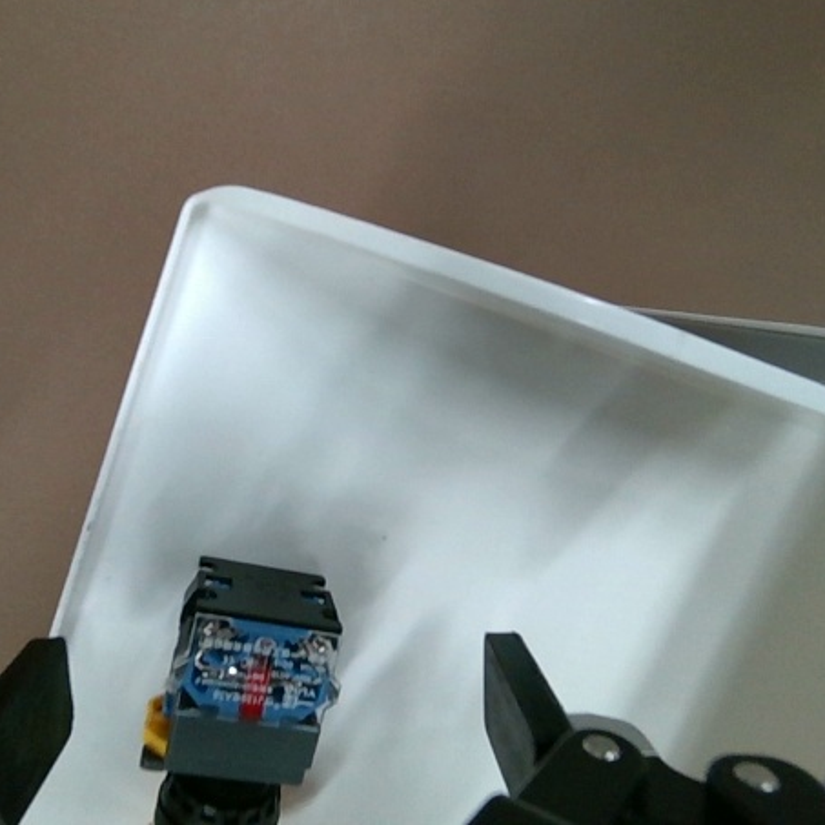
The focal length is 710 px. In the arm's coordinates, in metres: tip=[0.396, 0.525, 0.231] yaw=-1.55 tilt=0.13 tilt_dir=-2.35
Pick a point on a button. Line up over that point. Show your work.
Button: at (254, 669)
Spot straight below the gripper: (276, 647)
Offset right in the picture ≈ -0.005 m
Offset up in the picture ≈ 0.003 m
Picture right, in the arm's axes = (cos(yaw), sin(yaw)) = (cos(-1.55), sin(-1.55)) = (0.021, -1.000)
Picture up, in the arm's axes = (-sin(yaw), cos(yaw)) = (1.000, 0.021)
Move = offset right · picture right + offset up · picture up = -0.005 · (0.021, -1.000) + 0.003 · (1.000, 0.021) = (0.003, 0.005) m
New position = tip + move = (0.396, 0.525) + (0.003, 0.005) = (0.399, 0.530) m
Distance to move = √(0.003² + 0.005²) = 0.006 m
Lined up before moving (within 0.02 m)? 0.006 < 0.02, so yes
